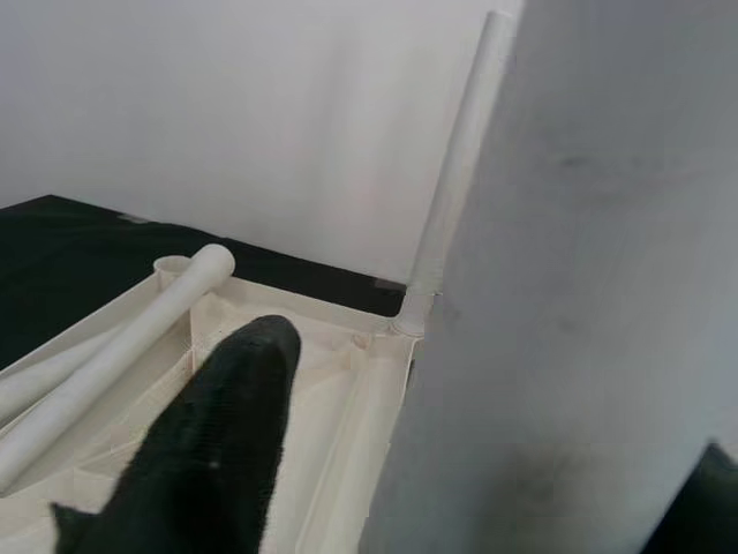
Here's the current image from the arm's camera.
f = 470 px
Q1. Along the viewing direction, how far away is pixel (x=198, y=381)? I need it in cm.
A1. 7.5cm.

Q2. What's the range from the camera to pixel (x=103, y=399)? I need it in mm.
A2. 378mm.

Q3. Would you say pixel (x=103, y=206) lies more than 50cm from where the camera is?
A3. Yep.

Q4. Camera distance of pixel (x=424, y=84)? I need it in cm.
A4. 68.4cm.

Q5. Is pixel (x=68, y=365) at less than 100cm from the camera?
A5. Yep.

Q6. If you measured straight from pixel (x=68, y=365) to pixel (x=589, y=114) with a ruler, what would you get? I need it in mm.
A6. 475mm.

